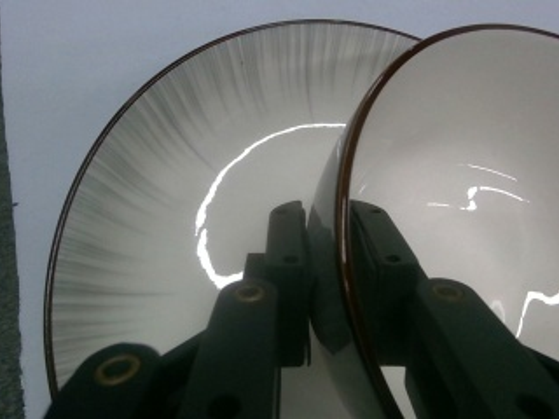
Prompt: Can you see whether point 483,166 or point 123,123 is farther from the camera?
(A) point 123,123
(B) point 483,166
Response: B

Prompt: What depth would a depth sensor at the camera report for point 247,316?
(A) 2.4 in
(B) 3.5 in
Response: A

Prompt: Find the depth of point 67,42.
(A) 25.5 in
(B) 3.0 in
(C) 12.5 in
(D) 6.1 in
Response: D

